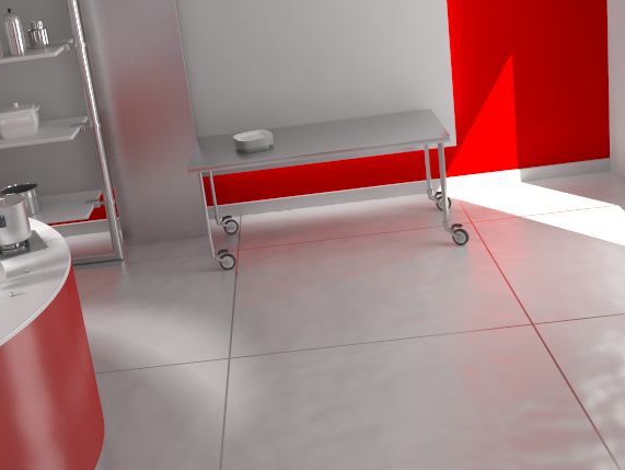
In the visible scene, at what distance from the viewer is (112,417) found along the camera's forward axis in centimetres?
441

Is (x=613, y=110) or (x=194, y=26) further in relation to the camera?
(x=613, y=110)

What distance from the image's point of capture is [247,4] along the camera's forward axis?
20.1 ft

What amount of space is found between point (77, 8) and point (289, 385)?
2.74 meters

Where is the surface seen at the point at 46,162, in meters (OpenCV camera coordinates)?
(-1.78, -0.48, 6.41)

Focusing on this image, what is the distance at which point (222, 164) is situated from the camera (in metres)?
5.68

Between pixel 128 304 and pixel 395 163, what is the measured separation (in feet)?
7.34

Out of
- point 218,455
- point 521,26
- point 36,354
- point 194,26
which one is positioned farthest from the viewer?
point 521,26

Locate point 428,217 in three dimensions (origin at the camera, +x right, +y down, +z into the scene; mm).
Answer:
(758, -116, 6427)

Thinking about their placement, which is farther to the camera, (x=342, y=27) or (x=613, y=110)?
(x=613, y=110)

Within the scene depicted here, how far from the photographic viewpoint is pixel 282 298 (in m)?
5.45

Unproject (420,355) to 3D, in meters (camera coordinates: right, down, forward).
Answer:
(0.51, 0.57, 4.66)

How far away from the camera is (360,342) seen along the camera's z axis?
4.86m

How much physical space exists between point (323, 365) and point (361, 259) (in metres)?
1.32

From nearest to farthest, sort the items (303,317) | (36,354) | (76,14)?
(36,354), (303,317), (76,14)

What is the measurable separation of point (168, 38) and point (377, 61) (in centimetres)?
135

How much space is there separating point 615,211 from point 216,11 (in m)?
2.80

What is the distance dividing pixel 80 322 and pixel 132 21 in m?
2.75

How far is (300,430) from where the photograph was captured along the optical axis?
4152 mm

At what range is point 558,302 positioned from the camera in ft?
16.5

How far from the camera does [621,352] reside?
4.49 m

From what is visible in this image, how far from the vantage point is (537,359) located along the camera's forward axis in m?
4.51

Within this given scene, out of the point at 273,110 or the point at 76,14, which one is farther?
the point at 273,110
